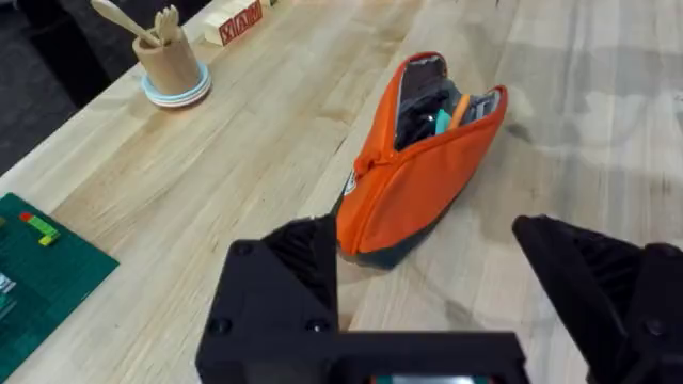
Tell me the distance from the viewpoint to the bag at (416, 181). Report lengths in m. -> 0.321 meters
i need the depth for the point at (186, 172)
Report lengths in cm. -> 42.1 centimeters
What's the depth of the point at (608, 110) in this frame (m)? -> 0.475 meters
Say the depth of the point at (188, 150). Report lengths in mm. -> 438 millimeters
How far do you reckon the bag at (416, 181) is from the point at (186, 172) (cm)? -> 25.1 centimeters
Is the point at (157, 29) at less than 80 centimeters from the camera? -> Yes
